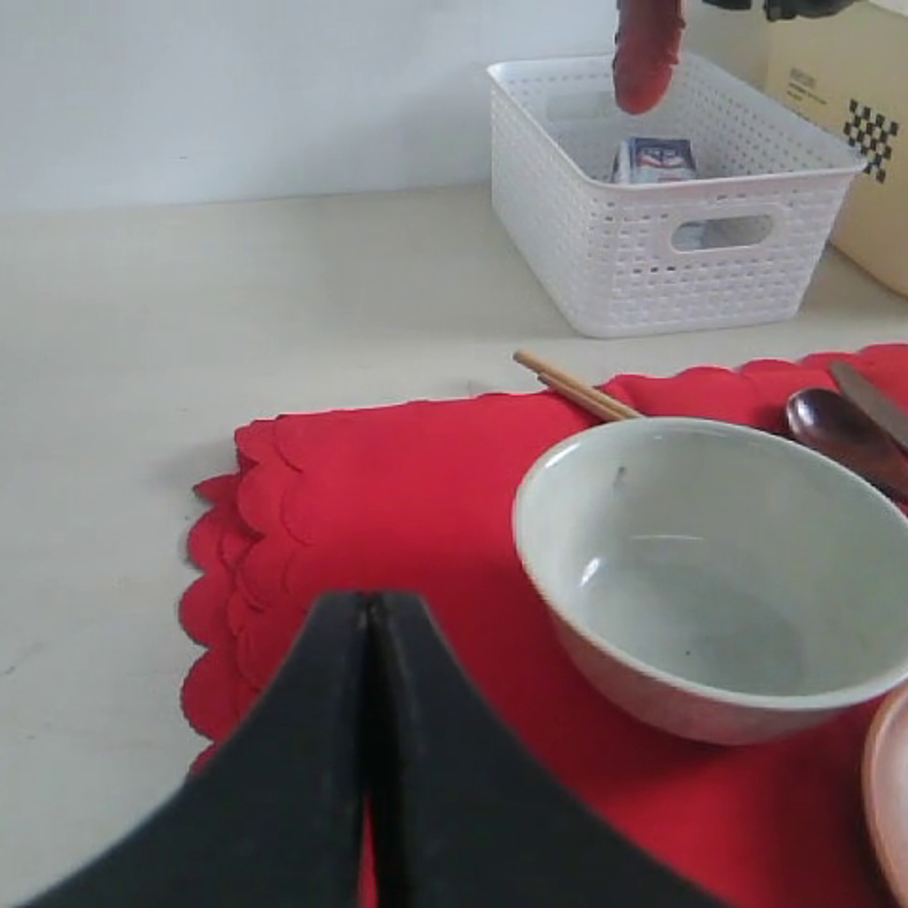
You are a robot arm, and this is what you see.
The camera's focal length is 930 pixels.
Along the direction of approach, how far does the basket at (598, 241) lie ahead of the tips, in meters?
In the gripper's forward direction, the gap from the tips to the basket at (598, 241) measures 0.365m.
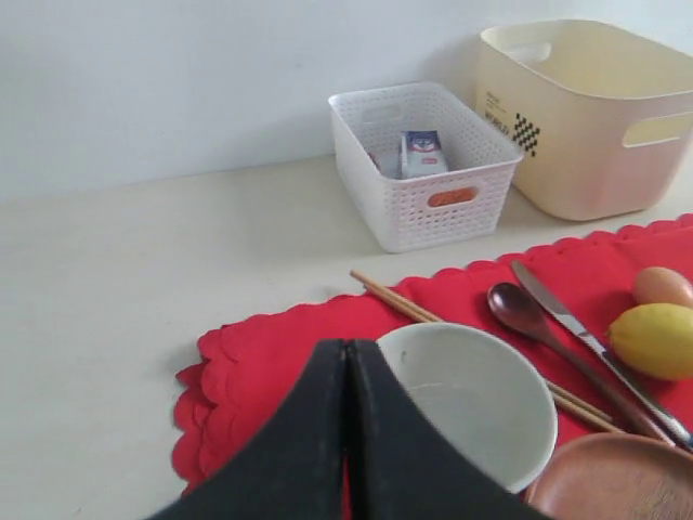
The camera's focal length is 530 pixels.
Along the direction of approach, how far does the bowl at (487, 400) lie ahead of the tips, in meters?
In the gripper's forward direction, the gap from the tips to the bowl at (487, 400) measures 0.212m.
